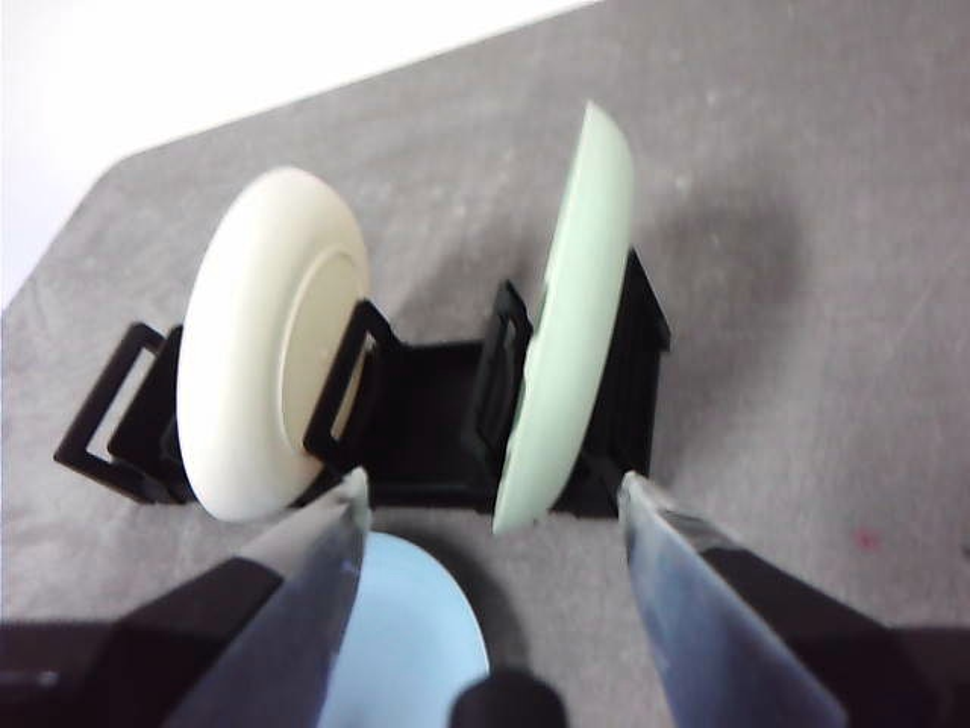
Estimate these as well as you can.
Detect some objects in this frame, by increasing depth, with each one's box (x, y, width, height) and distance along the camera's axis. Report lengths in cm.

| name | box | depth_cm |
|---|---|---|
| light green plate | [493, 103, 141, 429] | 22.9 |
| light blue plate | [318, 532, 170, 196] | 36.3 |

